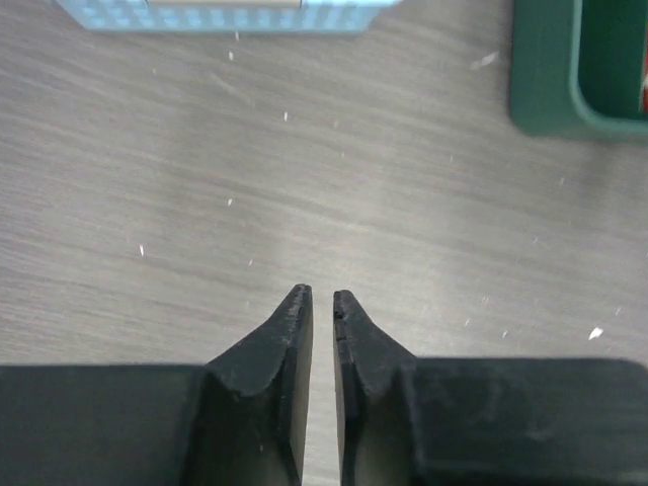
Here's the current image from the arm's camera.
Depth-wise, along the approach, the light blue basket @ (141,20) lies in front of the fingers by 19.5 centimeters.
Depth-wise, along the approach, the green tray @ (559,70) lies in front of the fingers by 16.9 centimeters.
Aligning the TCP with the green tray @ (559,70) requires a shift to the right.
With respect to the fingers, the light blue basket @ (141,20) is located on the left.
